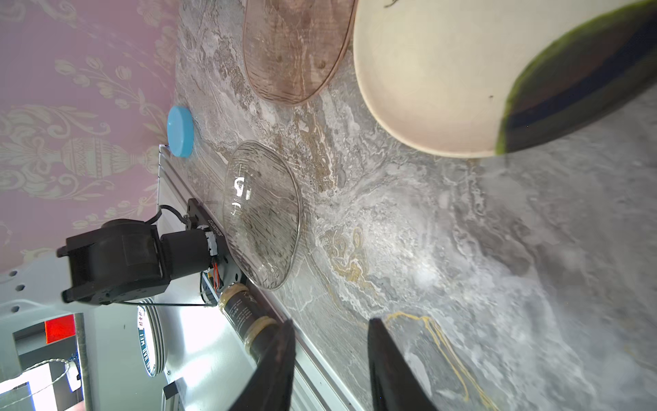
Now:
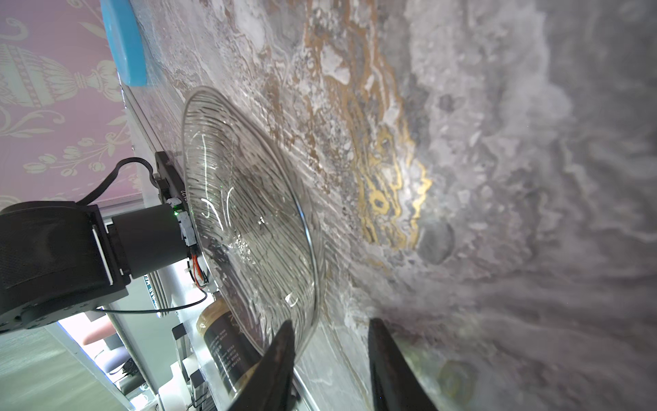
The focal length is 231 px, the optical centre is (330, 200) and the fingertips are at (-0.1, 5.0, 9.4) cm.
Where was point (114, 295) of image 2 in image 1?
[160, 287]
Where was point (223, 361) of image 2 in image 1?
[240, 317]
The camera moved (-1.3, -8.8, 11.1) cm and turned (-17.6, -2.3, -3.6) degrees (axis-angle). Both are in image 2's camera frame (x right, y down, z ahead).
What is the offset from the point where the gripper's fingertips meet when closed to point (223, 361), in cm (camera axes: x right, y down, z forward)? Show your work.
Match in image 1: (240, 317)
Lens distortion: small
Without the rotation = (240, 317) rotated by (17.6, 2.3, 3.6) degrees = (254, 232)
Parallax in y = 232 - 361 = -129 px
Pixels from centre = 232 - 200 = 32 px
Depth = (focal length × move down - pixels from centre × move ahead) / parallax = (231 × (-8.8) - 32 × 11.1) / (-129) = (-2032.8 - 355.2) / (-129) = -2388 / (-129) = 18.5 cm
Right of the camera ≈ -8.5 cm
Down from the camera ≈ 12.2 cm
Offset = (right, down, depth) - fingertips = (-8.5, 12.2, 18.5) - (-0.1, 5.0, 9.4) = (-8.4, 7.2, 9.1) cm
Is that point where the fingertips would close? no
